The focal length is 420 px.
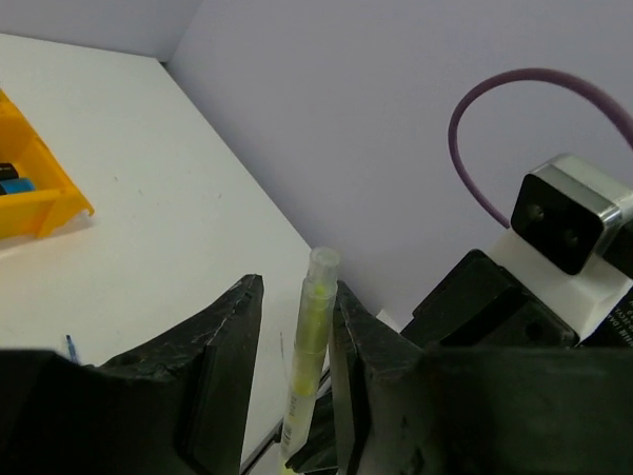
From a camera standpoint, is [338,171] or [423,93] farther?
[338,171]

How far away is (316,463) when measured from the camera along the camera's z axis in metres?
0.161

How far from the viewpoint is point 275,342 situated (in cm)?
58.8

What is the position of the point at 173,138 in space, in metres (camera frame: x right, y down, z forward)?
(-0.255, -0.176, 0.731)

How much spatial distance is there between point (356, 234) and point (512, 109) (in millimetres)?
334

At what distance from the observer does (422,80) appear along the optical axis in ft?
2.222

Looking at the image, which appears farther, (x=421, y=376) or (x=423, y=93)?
(x=423, y=93)

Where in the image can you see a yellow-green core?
[311,343]

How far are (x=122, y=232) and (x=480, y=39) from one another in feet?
1.924

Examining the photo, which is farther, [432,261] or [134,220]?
[432,261]

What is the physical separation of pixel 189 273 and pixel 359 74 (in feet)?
1.460

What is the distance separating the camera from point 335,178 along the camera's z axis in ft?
2.583

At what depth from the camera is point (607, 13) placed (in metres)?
0.550

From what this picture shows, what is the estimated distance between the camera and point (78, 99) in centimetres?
63.1

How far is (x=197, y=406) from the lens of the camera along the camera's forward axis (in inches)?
2.74

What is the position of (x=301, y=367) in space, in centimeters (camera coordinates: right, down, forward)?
(-0.5, 4.2, 13.3)

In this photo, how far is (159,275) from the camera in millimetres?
528

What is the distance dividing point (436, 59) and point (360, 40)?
13.5 cm
